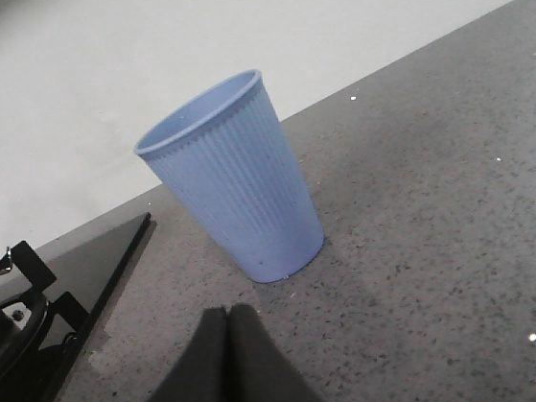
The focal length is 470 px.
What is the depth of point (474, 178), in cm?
25.9
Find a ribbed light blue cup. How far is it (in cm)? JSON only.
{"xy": [220, 152], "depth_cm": 23.2}
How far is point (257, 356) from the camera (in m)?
0.085
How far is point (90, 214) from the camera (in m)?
0.643
